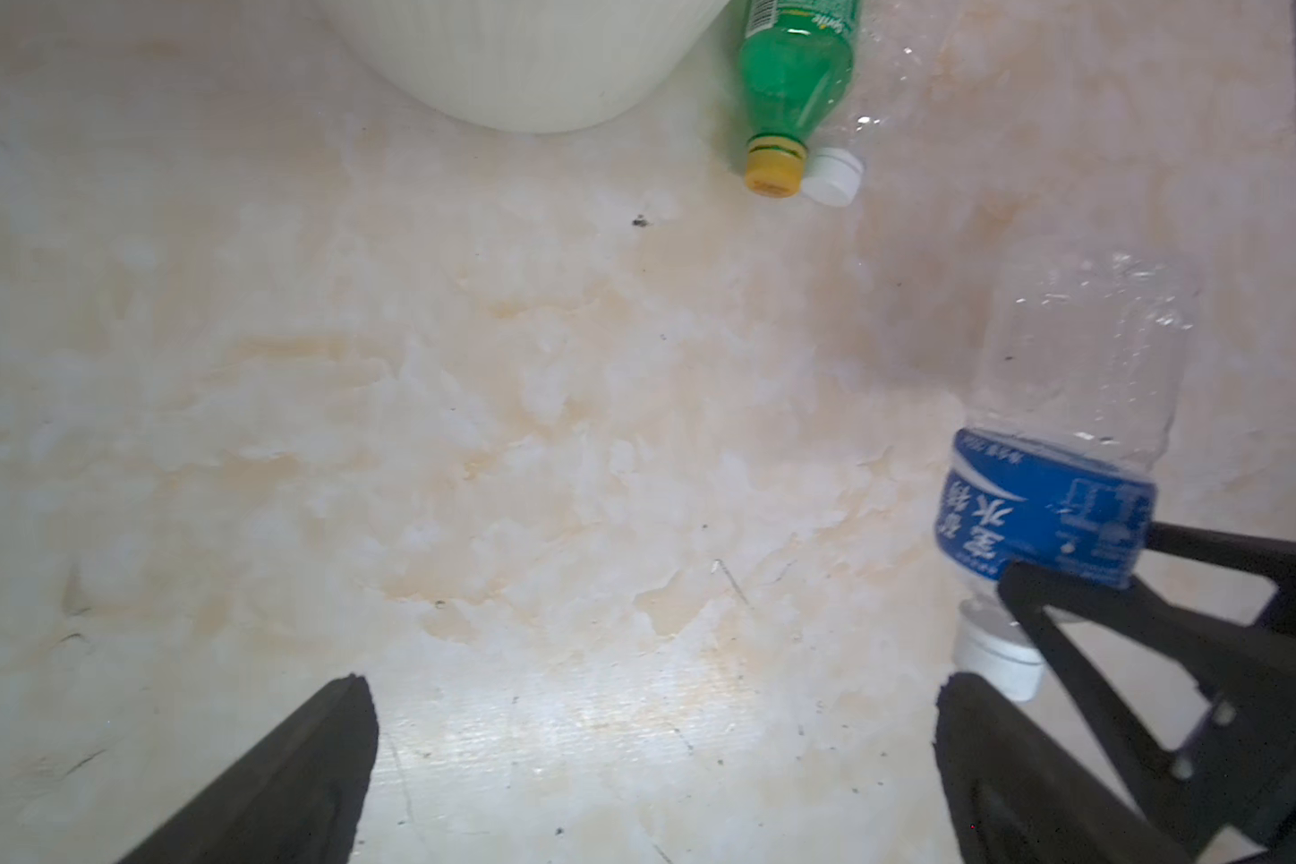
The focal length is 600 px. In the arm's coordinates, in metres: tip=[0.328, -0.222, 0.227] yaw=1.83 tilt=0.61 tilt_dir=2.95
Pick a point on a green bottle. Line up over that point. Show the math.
Green bottle: at (794, 47)
Going straight down, the gripper lands at: (518, 515)
Offset right in the image ≈ 0.126 m
Offset up in the image ≈ 0.216 m
Image right, in the arm's axes = (cos(yaw), sin(yaw)) = (cos(1.83), sin(1.83)) = (-0.256, 0.967)
Image up, in the arm's axes = (-sin(yaw), cos(yaw)) = (-0.967, -0.256)
Move = offset right × image right + offset up × image up = 0.126 × (-0.256, 0.967) + 0.216 × (-0.967, -0.256) = (-0.241, 0.067) m
Target = tip + move = (0.328, -0.222) + (-0.241, 0.067) = (0.087, -0.155) m
Length of the move = √((-0.241)² + 0.067²) = 0.250 m
Lined up already (within 0.02 m)? 0.250 ≥ 0.02, so no
